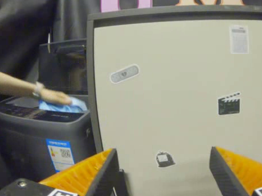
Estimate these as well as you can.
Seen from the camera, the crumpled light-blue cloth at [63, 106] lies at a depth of 46 centimetres.
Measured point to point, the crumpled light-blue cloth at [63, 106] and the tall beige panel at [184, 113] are 31 centimetres apart.
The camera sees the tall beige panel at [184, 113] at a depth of 28 centimetres.
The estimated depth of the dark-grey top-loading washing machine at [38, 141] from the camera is 36 centimetres.
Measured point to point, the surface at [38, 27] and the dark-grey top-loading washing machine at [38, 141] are 57 centimetres apart.
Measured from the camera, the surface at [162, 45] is 26 centimetres away.
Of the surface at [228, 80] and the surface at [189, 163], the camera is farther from the surface at [189, 163].
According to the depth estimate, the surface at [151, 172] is 32 centimetres from the camera.
